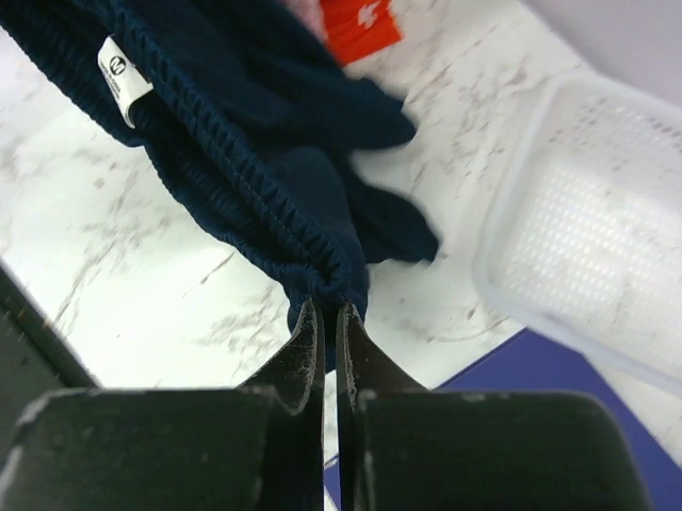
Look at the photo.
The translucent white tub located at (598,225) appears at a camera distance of 0.501m.
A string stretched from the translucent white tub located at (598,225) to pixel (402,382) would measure 0.520m.
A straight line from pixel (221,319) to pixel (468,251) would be 0.295m long.
